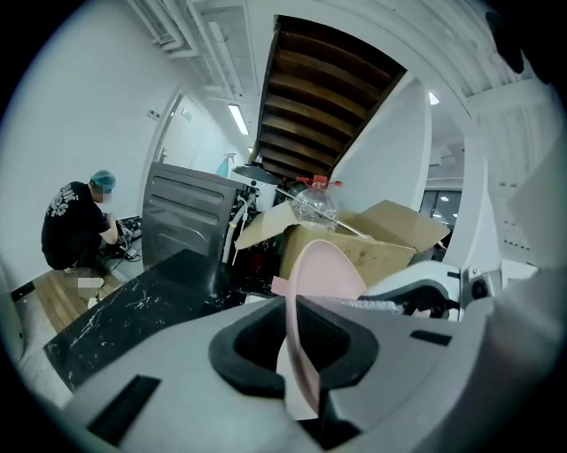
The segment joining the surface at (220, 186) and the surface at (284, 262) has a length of 42.5 centimeters.
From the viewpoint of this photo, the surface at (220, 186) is 51.2 centimeters away.
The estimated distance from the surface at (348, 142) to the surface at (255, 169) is 129.3 centimeters.
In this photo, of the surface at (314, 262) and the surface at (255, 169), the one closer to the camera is the surface at (314, 262).
